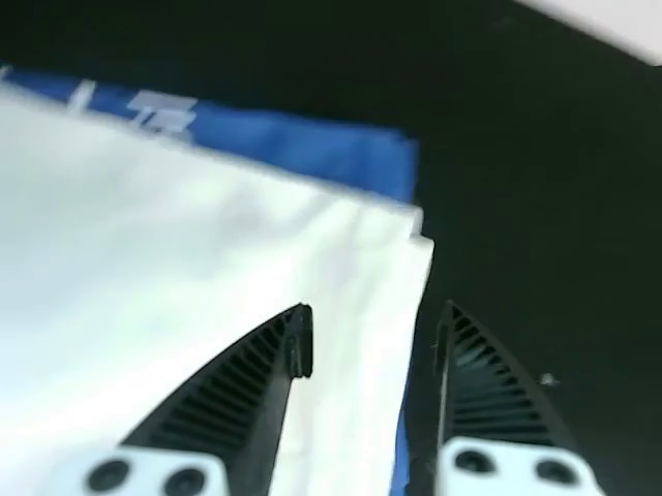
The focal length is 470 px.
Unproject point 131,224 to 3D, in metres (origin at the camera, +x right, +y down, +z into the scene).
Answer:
(-0.081, -0.009, 0.177)

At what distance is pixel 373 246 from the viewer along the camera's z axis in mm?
221

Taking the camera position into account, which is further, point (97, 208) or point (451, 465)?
point (97, 208)

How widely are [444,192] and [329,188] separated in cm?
6.8

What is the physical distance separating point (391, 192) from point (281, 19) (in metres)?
0.097

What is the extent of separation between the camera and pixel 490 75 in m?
0.275

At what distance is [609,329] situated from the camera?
0.925 ft

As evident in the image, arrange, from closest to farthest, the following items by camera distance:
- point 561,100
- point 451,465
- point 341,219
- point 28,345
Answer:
point 451,465 < point 28,345 < point 341,219 < point 561,100

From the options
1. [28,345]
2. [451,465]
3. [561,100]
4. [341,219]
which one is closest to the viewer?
[451,465]

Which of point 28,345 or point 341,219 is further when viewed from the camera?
point 341,219

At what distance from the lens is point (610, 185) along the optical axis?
303 mm

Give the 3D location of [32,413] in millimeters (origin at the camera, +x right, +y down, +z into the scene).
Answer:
(-104, 55, 155)

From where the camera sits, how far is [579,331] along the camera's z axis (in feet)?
0.896

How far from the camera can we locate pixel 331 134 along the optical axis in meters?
0.220

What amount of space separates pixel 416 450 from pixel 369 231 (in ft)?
0.339

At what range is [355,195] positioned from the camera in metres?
0.220

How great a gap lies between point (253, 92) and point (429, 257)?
0.115 m

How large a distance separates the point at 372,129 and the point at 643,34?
23.2 centimetres

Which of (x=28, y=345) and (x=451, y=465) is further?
(x=28, y=345)

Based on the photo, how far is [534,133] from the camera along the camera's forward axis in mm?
282

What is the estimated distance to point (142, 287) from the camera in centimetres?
17.5

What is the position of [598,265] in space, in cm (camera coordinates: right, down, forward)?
(15.5, 1.0, 28.7)
